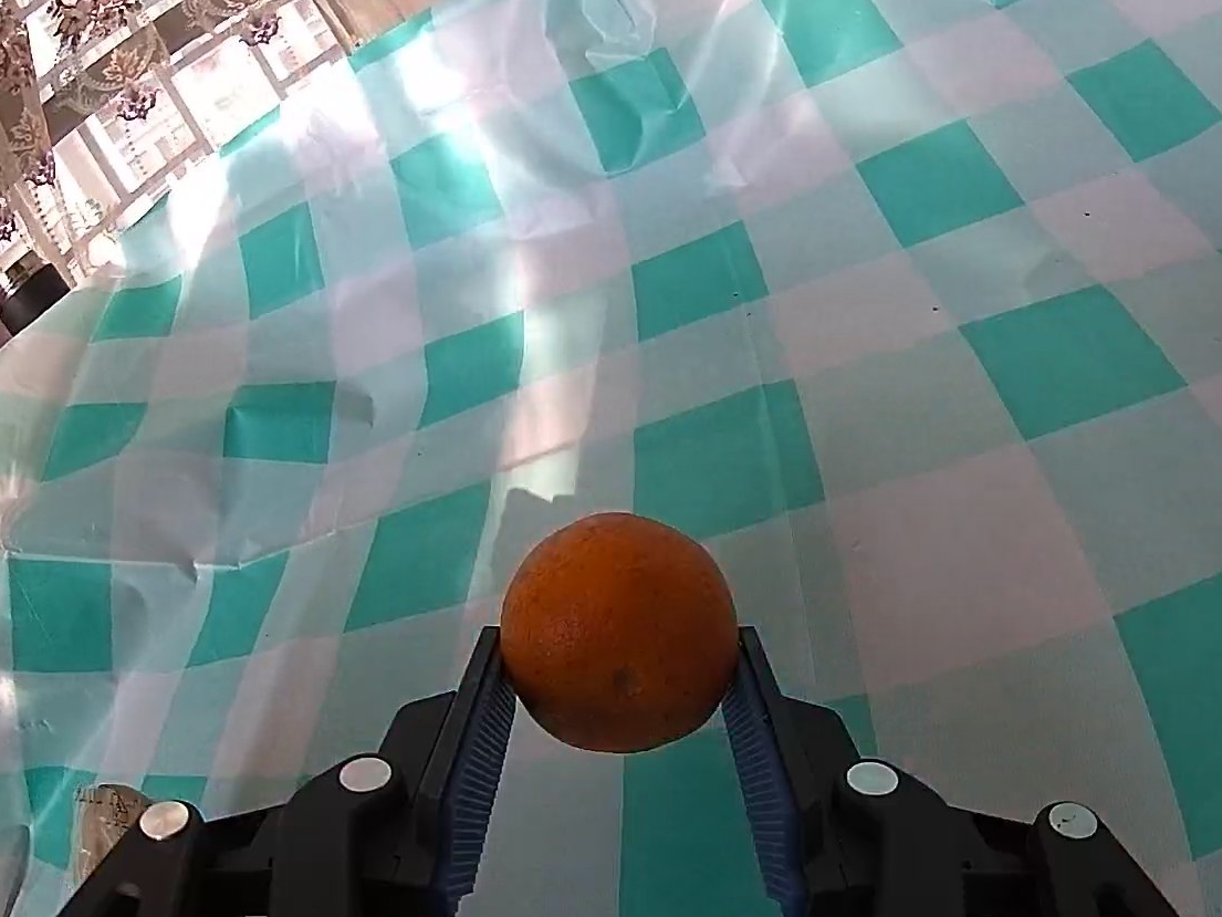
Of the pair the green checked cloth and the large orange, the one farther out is the green checked cloth.
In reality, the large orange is 36 millimetres wide.
